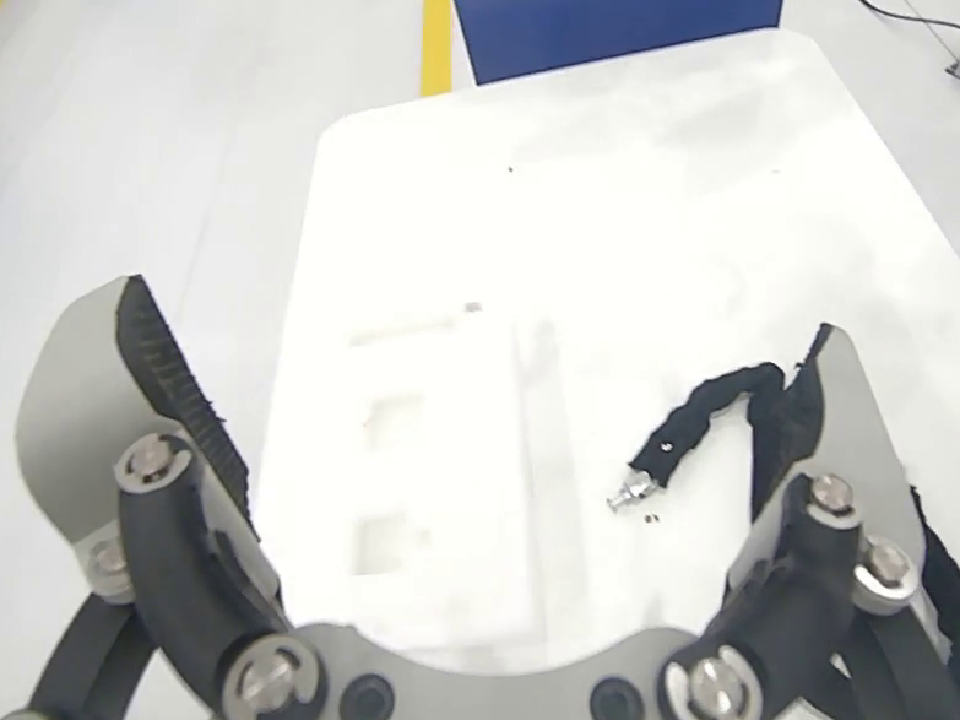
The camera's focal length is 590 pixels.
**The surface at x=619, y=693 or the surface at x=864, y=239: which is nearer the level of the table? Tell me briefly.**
The surface at x=864, y=239 is lower.

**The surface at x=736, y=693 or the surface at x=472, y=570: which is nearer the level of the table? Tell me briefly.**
The surface at x=472, y=570 is lower.

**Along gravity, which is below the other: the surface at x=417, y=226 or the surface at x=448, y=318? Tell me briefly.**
The surface at x=417, y=226 is lower.

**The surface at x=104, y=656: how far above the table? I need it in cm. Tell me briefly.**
Its height is 35.8 cm.

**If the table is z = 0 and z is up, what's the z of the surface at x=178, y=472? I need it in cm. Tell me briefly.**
Its height is 36.2 cm.

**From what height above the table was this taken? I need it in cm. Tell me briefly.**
It's 43.3 cm up.

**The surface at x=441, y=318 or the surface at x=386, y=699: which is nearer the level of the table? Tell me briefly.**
The surface at x=441, y=318 is lower.

